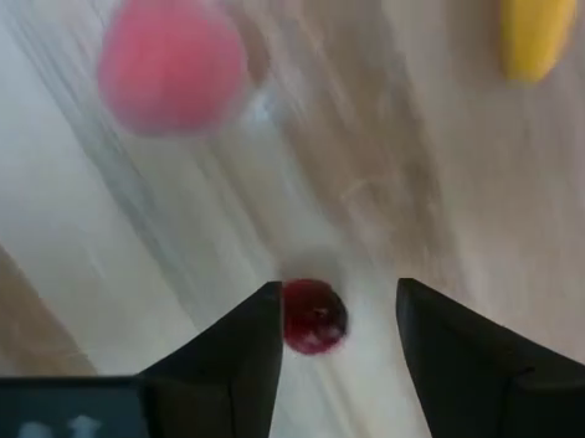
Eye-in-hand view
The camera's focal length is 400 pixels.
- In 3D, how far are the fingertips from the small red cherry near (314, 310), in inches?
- 0.4 in from the fingertips.
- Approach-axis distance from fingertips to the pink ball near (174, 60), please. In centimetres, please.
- About 1.0 cm.
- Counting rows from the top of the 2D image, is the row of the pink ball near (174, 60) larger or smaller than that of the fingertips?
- The row number is smaller for the pink ball near (174, 60).
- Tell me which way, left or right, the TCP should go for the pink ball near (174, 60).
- My answer: left.
